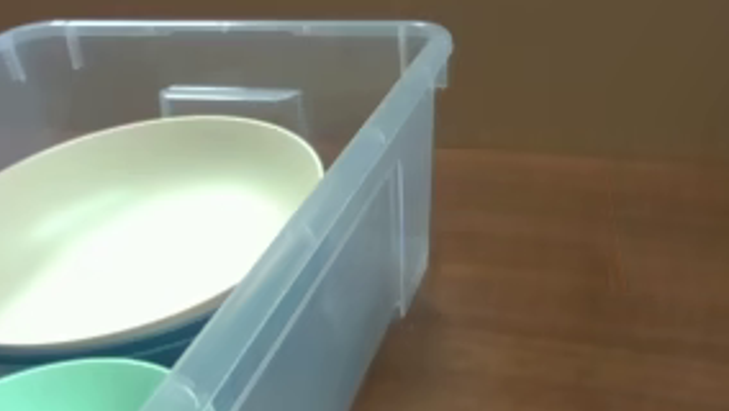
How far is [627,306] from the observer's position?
0.424 meters

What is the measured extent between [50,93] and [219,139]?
11.9 centimetres

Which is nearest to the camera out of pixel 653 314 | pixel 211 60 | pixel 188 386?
pixel 188 386

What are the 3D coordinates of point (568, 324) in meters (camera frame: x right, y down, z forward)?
(0.105, 0.061, 0.415)

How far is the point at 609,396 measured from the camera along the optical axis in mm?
365

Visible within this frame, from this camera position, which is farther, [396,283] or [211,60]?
[211,60]

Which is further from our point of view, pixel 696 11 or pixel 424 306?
pixel 696 11

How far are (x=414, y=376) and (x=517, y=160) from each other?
9.85 inches

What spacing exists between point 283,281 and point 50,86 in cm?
33.7

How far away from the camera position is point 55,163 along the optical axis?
0.483m

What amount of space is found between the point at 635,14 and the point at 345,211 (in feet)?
1.151

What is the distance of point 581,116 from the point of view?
0.601 m

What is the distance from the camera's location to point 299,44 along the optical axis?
472 mm

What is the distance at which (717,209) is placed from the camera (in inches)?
20.01

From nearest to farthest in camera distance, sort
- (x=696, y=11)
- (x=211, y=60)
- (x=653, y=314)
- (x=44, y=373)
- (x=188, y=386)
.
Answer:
(x=188, y=386) < (x=44, y=373) < (x=653, y=314) < (x=211, y=60) < (x=696, y=11)

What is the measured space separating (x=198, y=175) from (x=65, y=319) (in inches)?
4.41

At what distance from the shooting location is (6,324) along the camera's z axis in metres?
0.412

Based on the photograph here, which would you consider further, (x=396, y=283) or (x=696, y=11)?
(x=696, y=11)

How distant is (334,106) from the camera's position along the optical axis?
1.567 ft

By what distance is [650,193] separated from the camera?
0.535m

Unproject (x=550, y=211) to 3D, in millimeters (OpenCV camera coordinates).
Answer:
(120, 4, 525)

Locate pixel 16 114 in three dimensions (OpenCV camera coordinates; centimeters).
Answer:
(-20.1, -5.2, 50.6)
